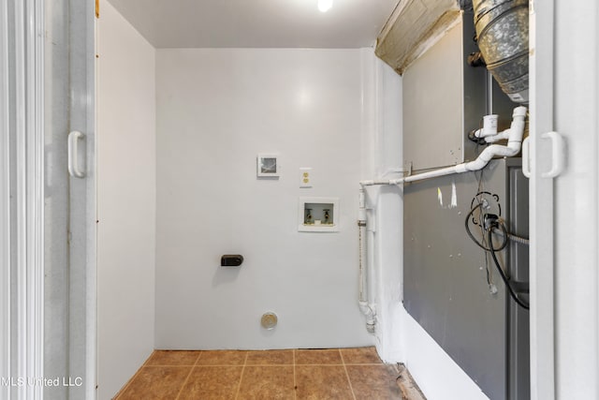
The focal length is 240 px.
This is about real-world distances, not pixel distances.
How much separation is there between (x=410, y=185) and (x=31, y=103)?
1.58 metres

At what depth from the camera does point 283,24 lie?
146cm

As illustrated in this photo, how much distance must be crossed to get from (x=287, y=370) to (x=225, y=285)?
689mm

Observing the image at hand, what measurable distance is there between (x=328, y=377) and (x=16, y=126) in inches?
68.0

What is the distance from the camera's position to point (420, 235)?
1.35m

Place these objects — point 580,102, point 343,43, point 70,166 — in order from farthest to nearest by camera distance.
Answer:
point 343,43
point 70,166
point 580,102

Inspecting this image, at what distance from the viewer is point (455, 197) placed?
1.06m

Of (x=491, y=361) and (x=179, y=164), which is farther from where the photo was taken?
(x=179, y=164)

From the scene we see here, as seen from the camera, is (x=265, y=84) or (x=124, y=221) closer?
(x=124, y=221)

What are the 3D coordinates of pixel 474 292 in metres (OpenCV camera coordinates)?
(0.69, 0.37, 0.94)

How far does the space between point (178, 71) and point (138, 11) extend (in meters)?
0.38

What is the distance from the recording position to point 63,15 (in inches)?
20.1

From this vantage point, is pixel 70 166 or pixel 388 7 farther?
pixel 388 7

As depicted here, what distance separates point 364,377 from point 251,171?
1512 millimetres

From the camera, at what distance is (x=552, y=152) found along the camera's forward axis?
16.5 inches

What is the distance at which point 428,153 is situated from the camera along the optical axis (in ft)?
4.20

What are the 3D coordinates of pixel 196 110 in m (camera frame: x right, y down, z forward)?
(-0.74, -0.64, 1.70)

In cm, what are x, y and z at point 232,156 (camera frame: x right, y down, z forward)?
(-48, -31, 171)

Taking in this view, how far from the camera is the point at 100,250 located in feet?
4.03

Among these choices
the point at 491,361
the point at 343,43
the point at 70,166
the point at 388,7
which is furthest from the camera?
the point at 343,43

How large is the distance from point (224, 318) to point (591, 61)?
1982mm

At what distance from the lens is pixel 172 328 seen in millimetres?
1691

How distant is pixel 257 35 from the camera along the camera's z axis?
5.11 feet
